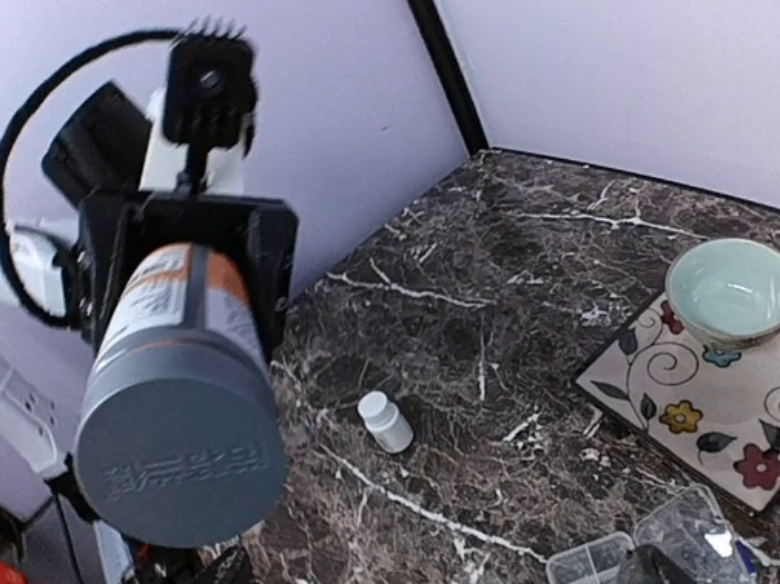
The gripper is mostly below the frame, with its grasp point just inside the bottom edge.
required lateral move for the flowered square plate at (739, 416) = right
the pale green bowl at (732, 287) side relative to gripper (left/right) = right
end effector to the flowered square plate axial = 0.240m
jaw tips to the pale green bowl forward along the gripper's pointing direction = 0.331m
